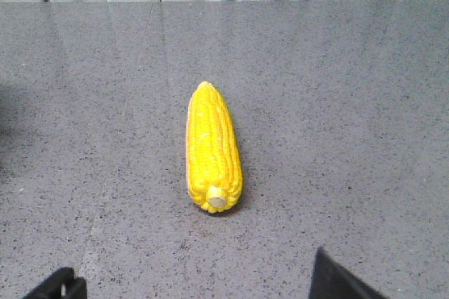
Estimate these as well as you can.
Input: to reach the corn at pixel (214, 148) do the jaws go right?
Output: yes
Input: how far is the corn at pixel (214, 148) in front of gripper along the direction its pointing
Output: approx. 24.6 cm
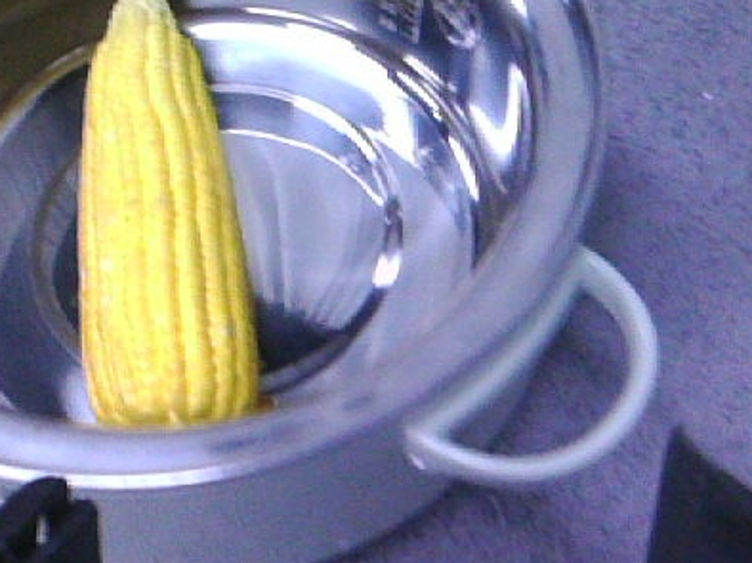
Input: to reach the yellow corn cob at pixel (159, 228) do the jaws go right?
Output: no
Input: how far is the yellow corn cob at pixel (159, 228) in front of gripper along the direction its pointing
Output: approx. 17.4 cm
